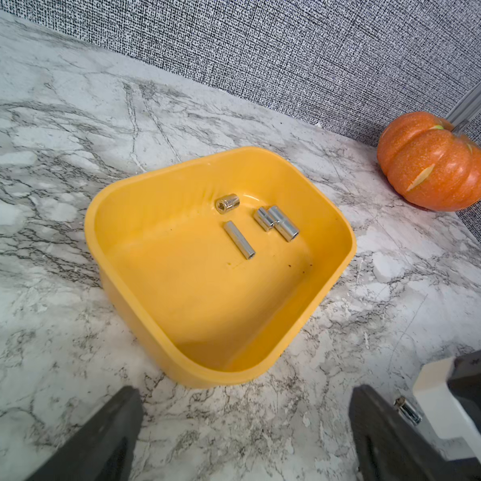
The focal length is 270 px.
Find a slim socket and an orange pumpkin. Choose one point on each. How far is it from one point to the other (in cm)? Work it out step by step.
Slim socket: at (231, 229), depth ~ 28.5 cm
Orange pumpkin: at (437, 167), depth ~ 46.4 cm
Gap across the image ~ 36.5 cm
Depth gap = 46.4 - 28.5 = 17.9 cm
Straight-line distance = sqrt(gap across the image**2 + depth gap**2) = sqrt(36.5**2 + 17.9**2) = 40.7 cm
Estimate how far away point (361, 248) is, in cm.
38.1
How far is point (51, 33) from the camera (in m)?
0.363
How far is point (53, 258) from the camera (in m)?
0.204
